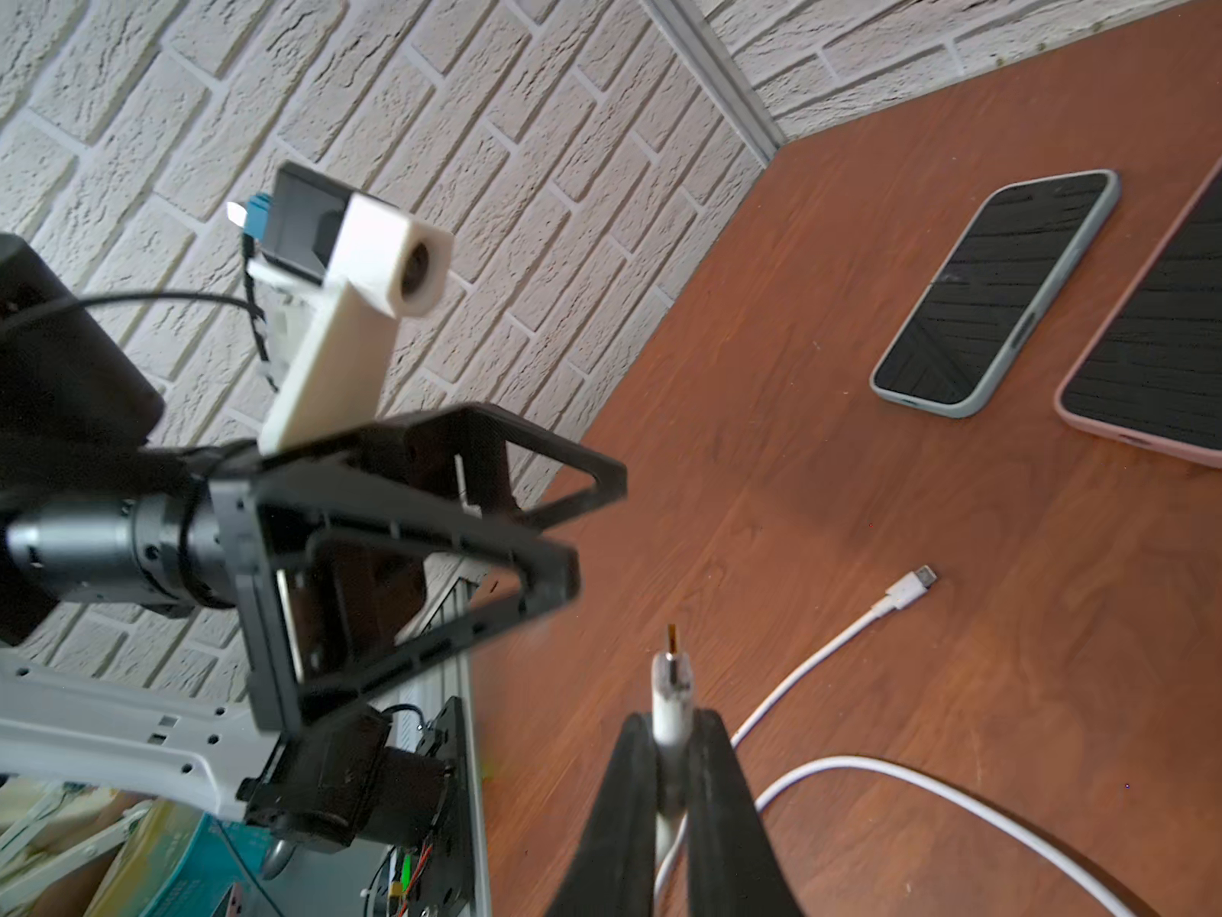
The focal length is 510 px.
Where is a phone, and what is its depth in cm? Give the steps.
Position in the image: (954, 348)
Opposite edges: (916, 407), (1067, 174)
Span in the image = √((1067 − 916)² + (407 − 174)²) = 278 px
Actual span ≈ 15.6 cm
Depth = focal length × actual span ÷ span in the image = 510 × 15.6 ÷ 278 = 28.6 cm
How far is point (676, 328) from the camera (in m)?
0.64
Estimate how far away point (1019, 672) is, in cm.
20.5
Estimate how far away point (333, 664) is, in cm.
14.4
